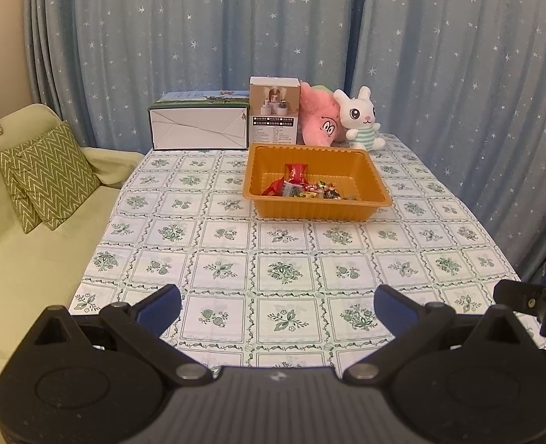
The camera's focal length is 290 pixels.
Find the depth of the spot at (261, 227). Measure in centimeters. 53.2 cm from the camera.
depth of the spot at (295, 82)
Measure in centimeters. 71.8 cm from the camera.
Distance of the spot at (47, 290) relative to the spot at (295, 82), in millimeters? It's about 994 mm.
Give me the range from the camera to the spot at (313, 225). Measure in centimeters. The depth is 54.3 cm.
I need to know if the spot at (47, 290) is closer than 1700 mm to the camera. yes
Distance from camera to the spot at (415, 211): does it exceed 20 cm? yes
